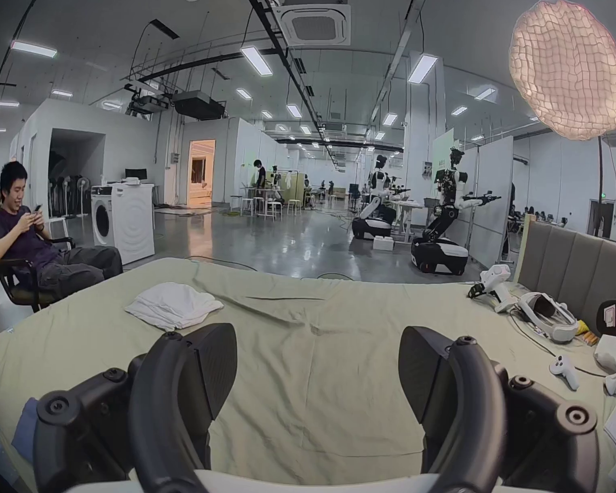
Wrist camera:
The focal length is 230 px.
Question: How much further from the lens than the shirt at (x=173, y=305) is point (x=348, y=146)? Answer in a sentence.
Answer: The depth offset of point (x=348, y=146) relative to the shirt at (x=173, y=305) is 5.91 metres.

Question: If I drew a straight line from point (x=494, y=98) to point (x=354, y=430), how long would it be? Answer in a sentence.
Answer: The 3D distance between point (x=494, y=98) and point (x=354, y=430) comes to 8.44 metres.

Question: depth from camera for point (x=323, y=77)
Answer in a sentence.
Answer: Measured from the camera, point (x=323, y=77) is 5.69 metres away.

